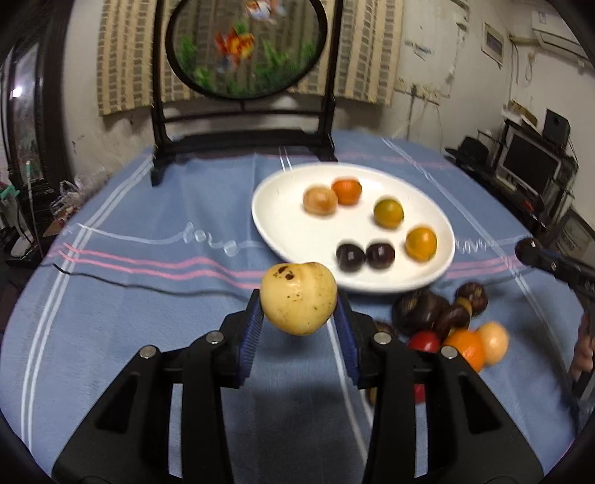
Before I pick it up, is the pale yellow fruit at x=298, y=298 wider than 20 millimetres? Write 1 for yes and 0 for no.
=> 1
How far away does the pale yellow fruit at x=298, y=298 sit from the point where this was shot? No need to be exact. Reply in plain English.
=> I'd estimate 97 millimetres.
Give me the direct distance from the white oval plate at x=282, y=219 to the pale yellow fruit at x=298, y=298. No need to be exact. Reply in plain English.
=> That's roughly 191 millimetres.
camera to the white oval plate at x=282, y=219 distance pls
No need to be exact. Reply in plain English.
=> 281 millimetres, roughly.
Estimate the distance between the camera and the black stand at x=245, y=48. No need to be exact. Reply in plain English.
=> 304 millimetres or so.
